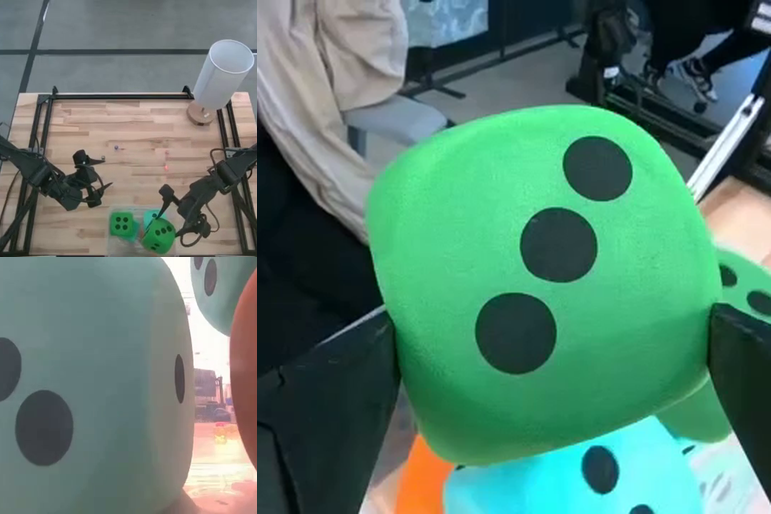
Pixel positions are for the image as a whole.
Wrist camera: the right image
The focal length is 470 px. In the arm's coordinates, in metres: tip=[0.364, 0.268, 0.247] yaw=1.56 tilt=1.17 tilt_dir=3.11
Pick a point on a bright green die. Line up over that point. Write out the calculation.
Bright green die: pixel (544, 279)
Spot straight below the gripper: (564, 333)
Gap right in the image ≈ -0.005 m
Gap up in the image ≈ 0.004 m
Image right, in the arm's axes = (cos(yaw), sin(yaw)) = (cos(1.56), sin(1.56)) = (0.011, 1.000)
Image up, in the arm's axes = (-sin(yaw), cos(yaw)) = (-1.000, 0.011)
Move = gap right × image right + gap up × image up = -0.005 × (0.011, 1.000) + 0.004 × (-1.000, 0.011) = (-0.004, -0.005) m
Goal = tip + move = (0.364, 0.268) + (-0.004, -0.005) = (0.360, 0.263) m
Length of the move = √((-0.004)² + (-0.005)²) = 0.006 m
Lined up before moving (within 0.02 m)? 0.006 < 0.02, so yes
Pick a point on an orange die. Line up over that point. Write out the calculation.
Orange die: pixel (423, 478)
Spot straight below the gripper: (564, 333)
Gap right in the image ≈ -0.055 m
Gap up in the image ≈ 0.032 m (measured in the arm's xy plane; from this camera angle, the point appears below the landing spot)
Image right, in the arm's axes = (cos(yaw), sin(yaw)) = (cos(1.56), sin(1.56)) = (0.011, 1.000)
Image up, in the arm's axes = (-sin(yaw), cos(yaw)) = (-1.000, 0.011)
Move = gap right × image right + gap up × image up = -0.055 × (0.011, 1.000) + 0.032 × (-1.000, 0.011) = (-0.033, -0.055) m
Goal = tip + move = (0.364, 0.268) + (-0.033, -0.055) = (0.331, 0.213) m
Length of the move = √((-0.033)² + (-0.055)²) = 0.064 m
Lined up before moving (within 0.02 m)? 0.064 ≥ 0.02, so no
